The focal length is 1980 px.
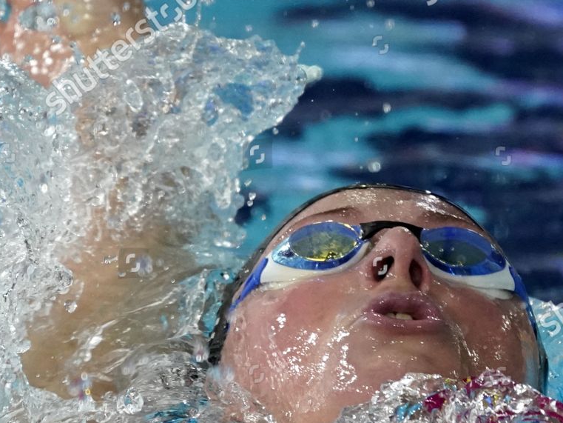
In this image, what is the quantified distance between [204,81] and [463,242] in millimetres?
1412

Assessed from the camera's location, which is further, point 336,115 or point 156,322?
point 336,115

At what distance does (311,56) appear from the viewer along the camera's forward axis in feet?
28.5

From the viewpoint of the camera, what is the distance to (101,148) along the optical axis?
567 cm

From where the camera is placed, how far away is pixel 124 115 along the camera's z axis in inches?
226

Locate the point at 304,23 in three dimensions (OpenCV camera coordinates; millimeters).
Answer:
(101, -828, 8713)

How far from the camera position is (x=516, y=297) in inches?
194

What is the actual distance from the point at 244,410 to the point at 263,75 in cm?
194

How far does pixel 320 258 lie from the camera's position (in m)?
4.75

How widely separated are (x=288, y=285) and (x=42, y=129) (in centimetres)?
110

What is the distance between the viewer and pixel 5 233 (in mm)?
5553

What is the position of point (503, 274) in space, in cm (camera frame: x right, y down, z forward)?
(55, 16, 488)

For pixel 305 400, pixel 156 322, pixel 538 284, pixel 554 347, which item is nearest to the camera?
pixel 305 400

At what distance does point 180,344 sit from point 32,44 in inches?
44.8

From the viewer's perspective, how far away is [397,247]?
4.64 meters

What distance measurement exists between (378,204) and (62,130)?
3.42ft

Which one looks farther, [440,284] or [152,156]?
[152,156]

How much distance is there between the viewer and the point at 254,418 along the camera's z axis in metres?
4.48

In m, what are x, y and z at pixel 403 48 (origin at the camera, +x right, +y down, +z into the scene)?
(0.54, -0.72, 8.73)

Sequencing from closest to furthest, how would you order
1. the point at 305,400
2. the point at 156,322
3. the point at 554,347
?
the point at 305,400
the point at 156,322
the point at 554,347

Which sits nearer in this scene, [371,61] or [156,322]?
[156,322]

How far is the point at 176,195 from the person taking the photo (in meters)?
5.93

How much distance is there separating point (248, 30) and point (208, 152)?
264 cm
